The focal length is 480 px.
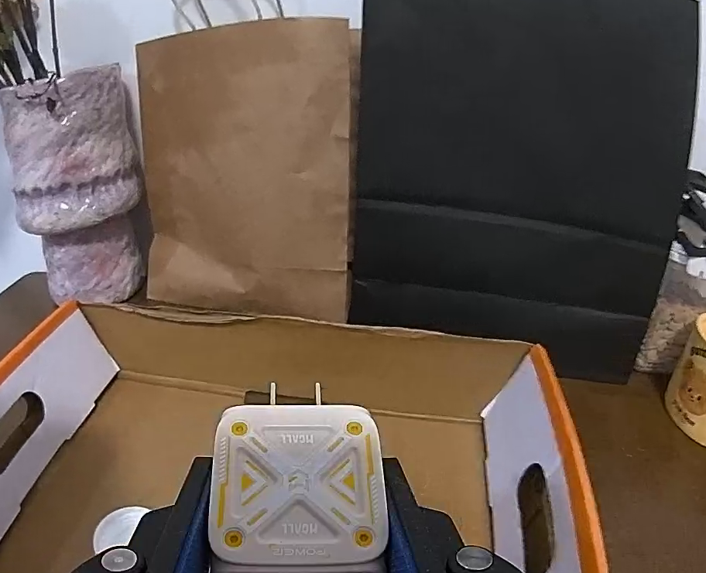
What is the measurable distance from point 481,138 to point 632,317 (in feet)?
0.61

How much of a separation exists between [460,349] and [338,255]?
15.0cm

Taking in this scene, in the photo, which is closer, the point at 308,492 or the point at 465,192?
the point at 308,492

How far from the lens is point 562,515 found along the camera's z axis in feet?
0.60

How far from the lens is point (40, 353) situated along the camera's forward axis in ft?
0.86

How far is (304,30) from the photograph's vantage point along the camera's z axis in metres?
0.34

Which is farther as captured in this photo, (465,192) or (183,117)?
(183,117)

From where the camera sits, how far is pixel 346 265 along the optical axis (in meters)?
0.40

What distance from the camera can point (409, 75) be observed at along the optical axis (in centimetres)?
30.2

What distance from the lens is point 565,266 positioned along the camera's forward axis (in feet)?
1.11

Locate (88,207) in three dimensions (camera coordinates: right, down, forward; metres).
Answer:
(-0.231, -0.076, 0.372)

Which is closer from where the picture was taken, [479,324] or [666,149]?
[666,149]

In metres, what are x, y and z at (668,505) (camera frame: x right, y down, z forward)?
(0.222, 0.138, 0.247)

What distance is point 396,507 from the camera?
0.09 meters

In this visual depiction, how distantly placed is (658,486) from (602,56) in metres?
0.30

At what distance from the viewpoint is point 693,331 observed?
31.7cm

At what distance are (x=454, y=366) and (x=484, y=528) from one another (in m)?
0.10
